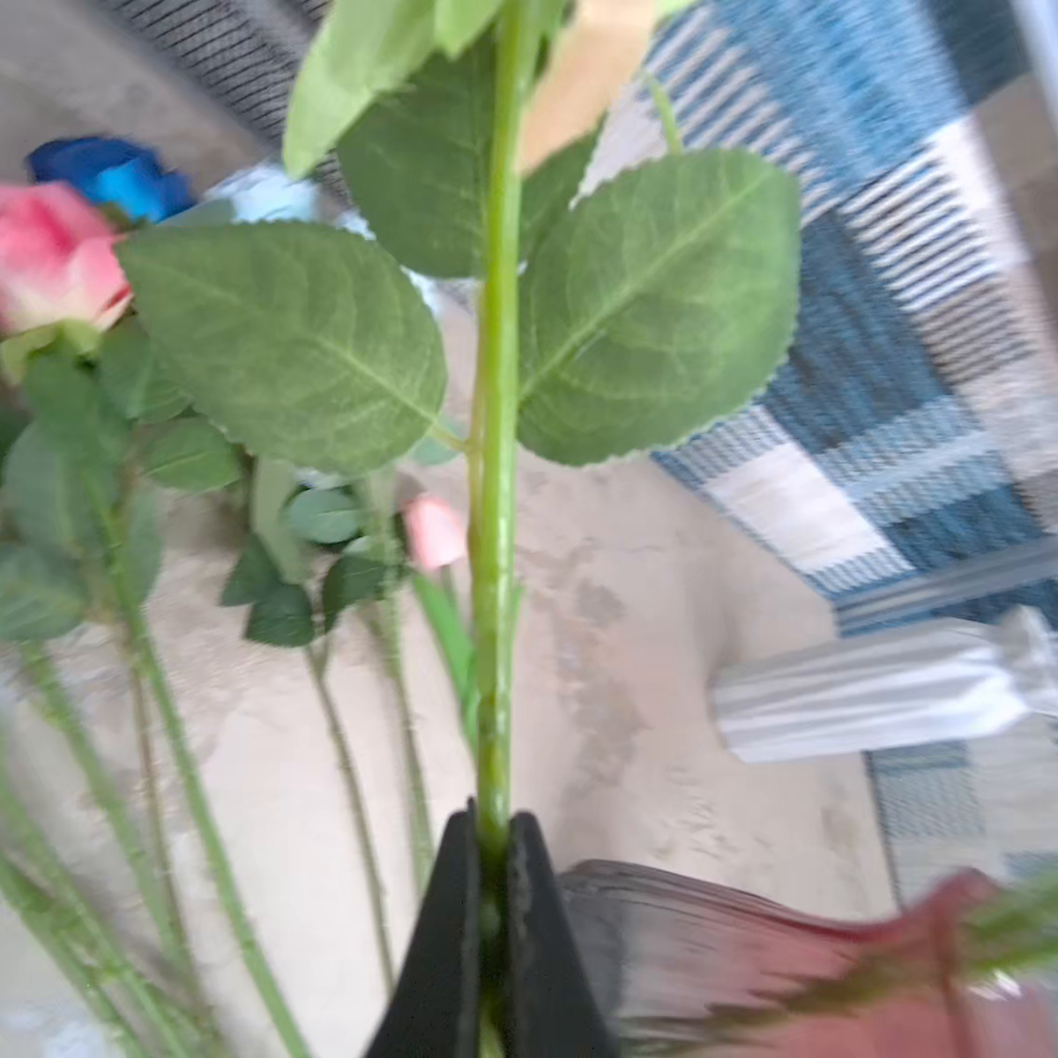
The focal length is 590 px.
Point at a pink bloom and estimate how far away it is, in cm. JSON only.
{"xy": [19, 244], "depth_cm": 22.8}
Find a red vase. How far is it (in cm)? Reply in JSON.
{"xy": [684, 945], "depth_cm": 27.8}
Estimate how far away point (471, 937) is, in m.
0.069
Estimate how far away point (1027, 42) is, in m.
0.319
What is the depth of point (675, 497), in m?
0.637
